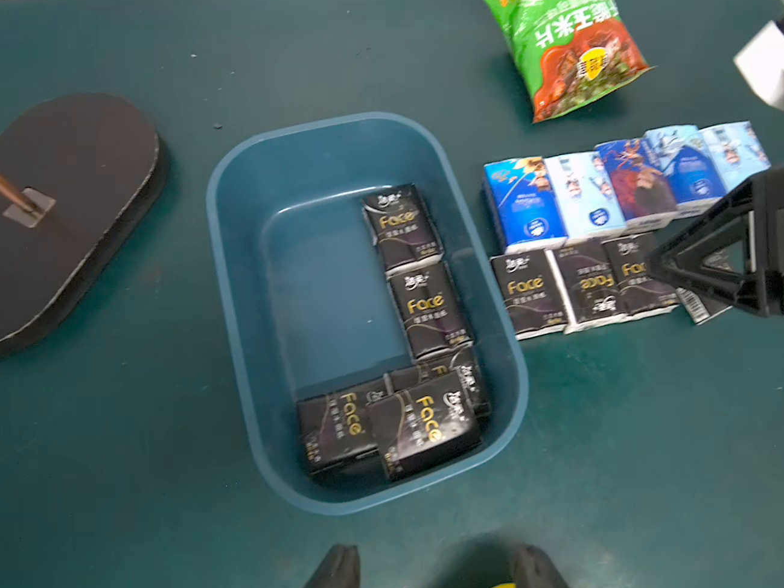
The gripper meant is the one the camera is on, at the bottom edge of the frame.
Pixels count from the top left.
Q: Would the blue-grey storage box located at <240, 305> remain out ahead of the end effector after it moves 10 centimeters forward?
[A] Yes [B] No
A: A
Q: The blue-grey storage box located at <240, 305>, relative to the gripper: left side or right side?
[A] left [B] right
A: A
